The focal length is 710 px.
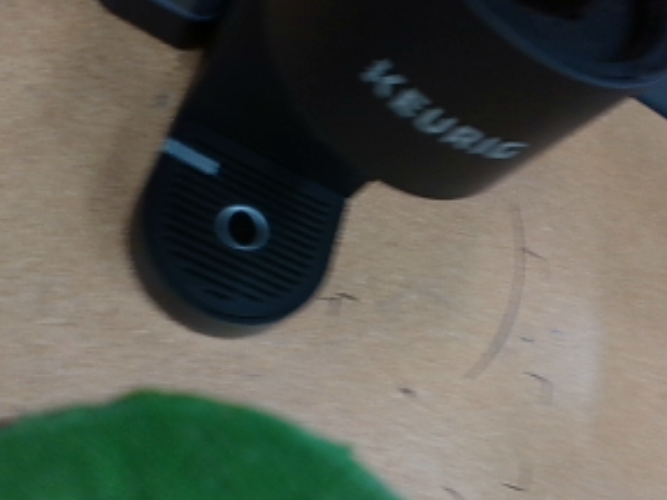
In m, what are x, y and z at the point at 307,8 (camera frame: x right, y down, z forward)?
(-0.008, -0.075, 0.223)

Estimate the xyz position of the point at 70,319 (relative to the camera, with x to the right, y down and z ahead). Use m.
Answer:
(-0.137, 0.036, 0.375)

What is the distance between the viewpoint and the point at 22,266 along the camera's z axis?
14.68 inches

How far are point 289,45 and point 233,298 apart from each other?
7.38 inches

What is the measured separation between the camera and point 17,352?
358 millimetres

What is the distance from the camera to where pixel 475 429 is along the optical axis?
0.47 meters

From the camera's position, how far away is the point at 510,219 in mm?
562

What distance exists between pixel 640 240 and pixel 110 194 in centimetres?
45.8

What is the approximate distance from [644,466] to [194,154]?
404 mm

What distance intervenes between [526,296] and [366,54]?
14.56 inches

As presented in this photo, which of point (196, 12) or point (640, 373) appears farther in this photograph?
point (640, 373)

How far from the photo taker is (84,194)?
15.86 inches

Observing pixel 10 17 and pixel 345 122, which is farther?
pixel 10 17

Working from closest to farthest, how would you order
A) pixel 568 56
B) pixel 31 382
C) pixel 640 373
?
pixel 568 56, pixel 31 382, pixel 640 373

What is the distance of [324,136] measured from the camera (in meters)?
0.24

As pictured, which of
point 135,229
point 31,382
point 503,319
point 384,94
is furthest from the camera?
point 503,319

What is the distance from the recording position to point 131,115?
434 millimetres

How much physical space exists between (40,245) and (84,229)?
25 mm

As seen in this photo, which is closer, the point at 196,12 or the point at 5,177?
the point at 5,177

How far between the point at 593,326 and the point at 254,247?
0.30 metres

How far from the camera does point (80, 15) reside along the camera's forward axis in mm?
442

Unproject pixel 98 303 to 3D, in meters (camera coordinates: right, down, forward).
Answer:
(-0.126, 0.029, 0.385)

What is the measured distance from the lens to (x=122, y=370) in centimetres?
37.8
